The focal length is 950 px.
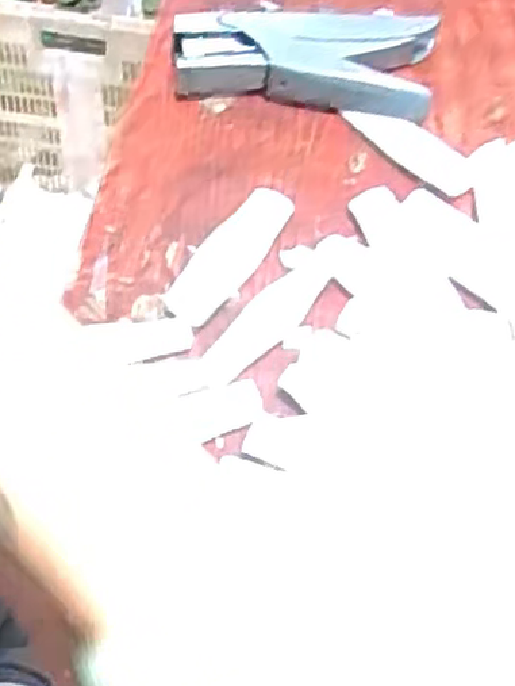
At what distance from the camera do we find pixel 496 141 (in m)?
0.557

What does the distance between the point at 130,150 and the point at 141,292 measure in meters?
0.095

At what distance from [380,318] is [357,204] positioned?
0.076 m

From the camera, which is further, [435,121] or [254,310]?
[435,121]

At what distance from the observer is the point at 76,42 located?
1310 mm

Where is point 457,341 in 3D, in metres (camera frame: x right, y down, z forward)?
(0.097, 0.000, 0.488)

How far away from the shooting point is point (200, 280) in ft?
1.638

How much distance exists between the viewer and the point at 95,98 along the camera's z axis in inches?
54.90

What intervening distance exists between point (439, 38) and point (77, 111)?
35.84 inches

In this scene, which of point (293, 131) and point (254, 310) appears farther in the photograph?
point (293, 131)

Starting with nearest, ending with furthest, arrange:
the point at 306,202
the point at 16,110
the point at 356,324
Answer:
the point at 356,324 < the point at 306,202 < the point at 16,110

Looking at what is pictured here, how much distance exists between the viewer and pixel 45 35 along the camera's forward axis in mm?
1285

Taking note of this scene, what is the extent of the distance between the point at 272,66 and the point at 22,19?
32.65 inches

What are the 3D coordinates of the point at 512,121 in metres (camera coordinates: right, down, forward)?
(0.142, -0.125, 0.572)

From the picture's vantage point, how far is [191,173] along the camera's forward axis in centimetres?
54.6

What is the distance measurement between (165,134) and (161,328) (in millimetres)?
137

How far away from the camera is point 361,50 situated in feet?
1.891

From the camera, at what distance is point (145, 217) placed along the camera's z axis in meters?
0.531

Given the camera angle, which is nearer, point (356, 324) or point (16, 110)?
point (356, 324)

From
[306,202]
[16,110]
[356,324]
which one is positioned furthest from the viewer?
[16,110]

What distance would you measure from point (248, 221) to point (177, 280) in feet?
0.178

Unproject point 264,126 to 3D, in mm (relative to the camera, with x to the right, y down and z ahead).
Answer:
(2, -125, 565)

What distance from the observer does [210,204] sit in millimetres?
534
